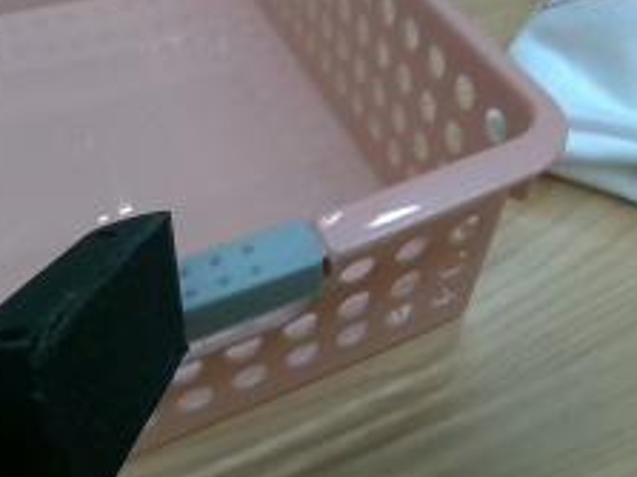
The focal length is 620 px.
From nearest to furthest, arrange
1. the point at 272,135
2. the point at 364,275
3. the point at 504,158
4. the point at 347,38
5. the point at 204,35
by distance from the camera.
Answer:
the point at 504,158 → the point at 364,275 → the point at 347,38 → the point at 272,135 → the point at 204,35

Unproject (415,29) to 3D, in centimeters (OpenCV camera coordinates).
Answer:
(2.9, -6.1, 18.0)

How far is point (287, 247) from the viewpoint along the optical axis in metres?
0.12

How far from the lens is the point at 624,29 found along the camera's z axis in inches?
8.88

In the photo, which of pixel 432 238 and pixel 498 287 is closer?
pixel 432 238

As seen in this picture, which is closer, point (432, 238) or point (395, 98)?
point (432, 238)

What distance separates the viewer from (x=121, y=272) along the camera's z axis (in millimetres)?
83

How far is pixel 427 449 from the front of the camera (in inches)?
6.83

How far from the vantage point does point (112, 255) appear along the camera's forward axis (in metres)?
0.09

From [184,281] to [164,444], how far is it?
0.09 m

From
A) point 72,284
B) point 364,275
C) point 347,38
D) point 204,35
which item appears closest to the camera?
point 72,284

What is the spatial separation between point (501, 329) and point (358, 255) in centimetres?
9.7

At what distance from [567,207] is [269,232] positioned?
154 mm

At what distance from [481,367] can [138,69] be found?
0.661 ft

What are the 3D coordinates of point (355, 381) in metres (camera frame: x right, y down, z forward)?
(0.012, 0.043, 0.188)

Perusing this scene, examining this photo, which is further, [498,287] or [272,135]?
[272,135]

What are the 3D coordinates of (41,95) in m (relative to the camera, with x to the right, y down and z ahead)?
(-0.118, -0.061, 0.278)

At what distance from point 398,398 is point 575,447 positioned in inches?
2.09

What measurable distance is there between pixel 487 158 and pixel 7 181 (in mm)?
192

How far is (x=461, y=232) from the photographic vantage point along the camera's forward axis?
155 mm

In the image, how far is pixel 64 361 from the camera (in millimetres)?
71

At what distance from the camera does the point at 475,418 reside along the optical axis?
17.9cm

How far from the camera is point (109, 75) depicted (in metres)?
0.29
